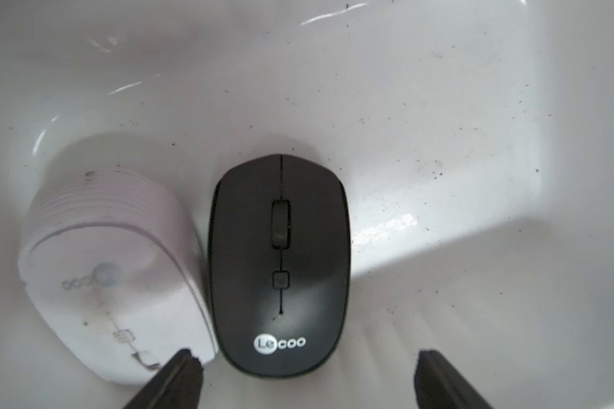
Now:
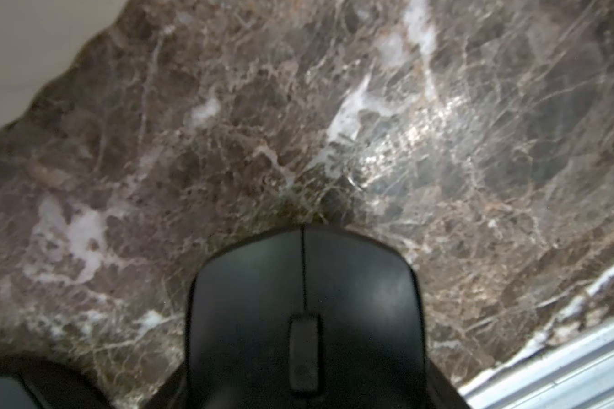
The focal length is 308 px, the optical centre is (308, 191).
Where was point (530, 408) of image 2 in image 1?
out of view
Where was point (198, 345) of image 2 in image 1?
moved
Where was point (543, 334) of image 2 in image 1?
out of view
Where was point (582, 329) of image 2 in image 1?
out of view
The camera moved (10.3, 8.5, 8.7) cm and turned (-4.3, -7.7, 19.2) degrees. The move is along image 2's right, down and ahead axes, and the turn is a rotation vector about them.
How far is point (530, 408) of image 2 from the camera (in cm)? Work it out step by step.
Match in image 1: out of view, so can't triangulate
Estimated depth ≈ 14.4 cm
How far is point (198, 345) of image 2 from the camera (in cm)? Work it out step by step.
Match in image 1: it moved, so can't triangulate
Estimated depth ≈ 7.2 cm
